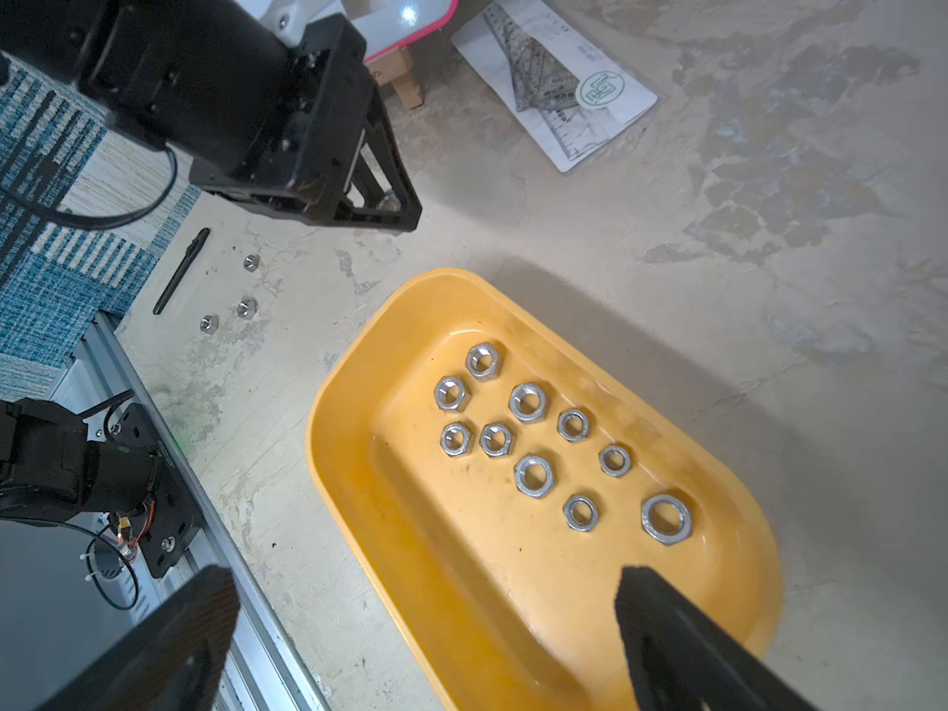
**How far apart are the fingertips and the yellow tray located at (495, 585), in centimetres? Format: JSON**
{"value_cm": 19.0}

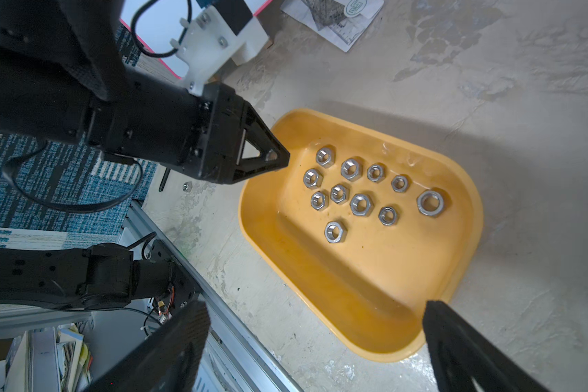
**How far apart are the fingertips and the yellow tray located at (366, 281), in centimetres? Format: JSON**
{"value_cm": 17.7}

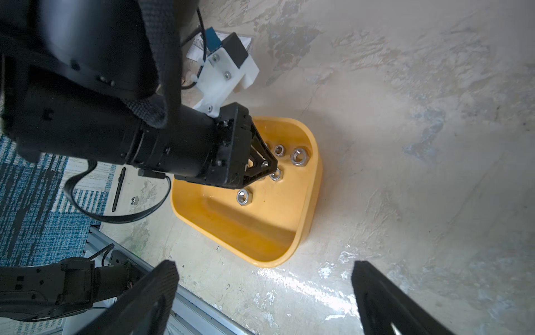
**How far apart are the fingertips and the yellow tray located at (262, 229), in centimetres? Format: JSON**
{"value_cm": 19.9}

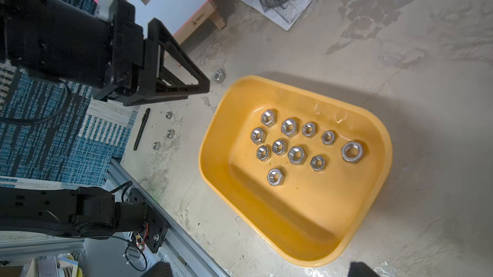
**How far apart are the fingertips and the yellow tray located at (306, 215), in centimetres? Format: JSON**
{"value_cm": 18.0}

